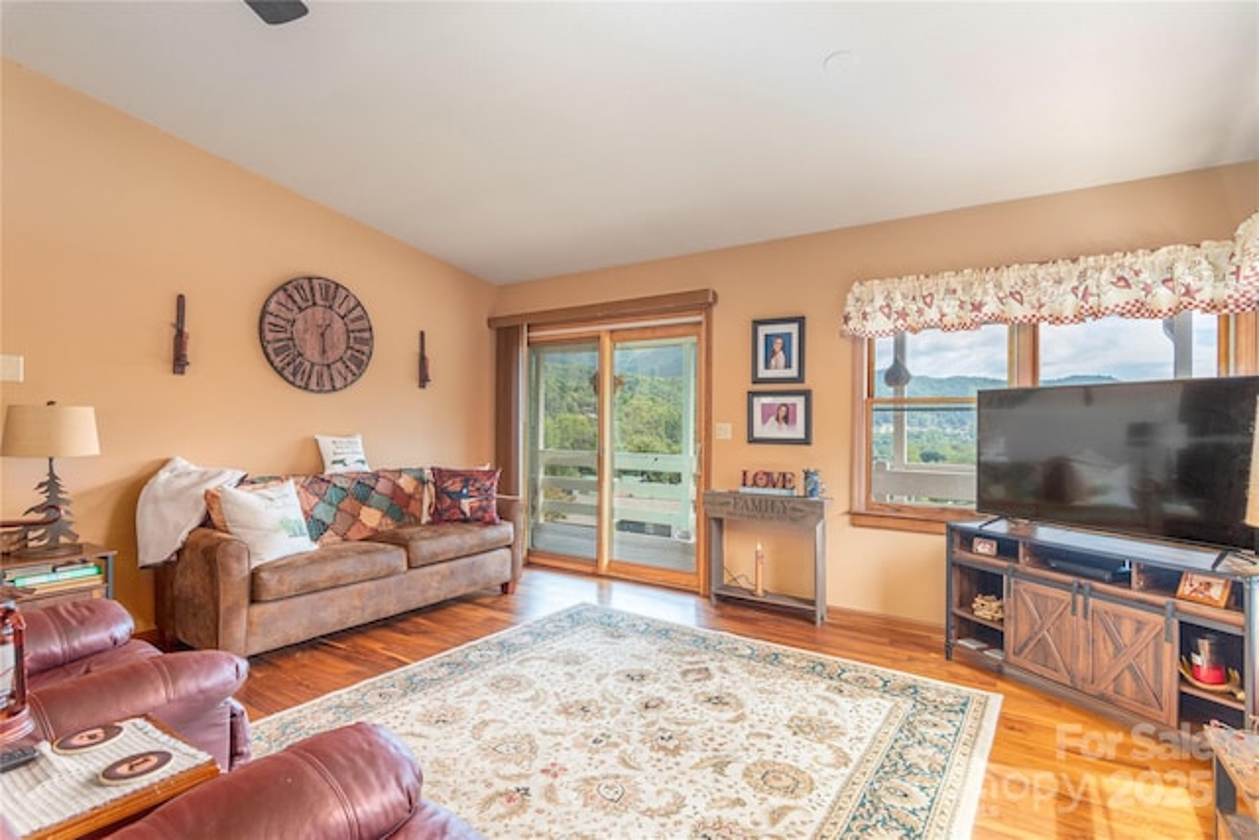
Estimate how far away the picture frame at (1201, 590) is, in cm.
238.3
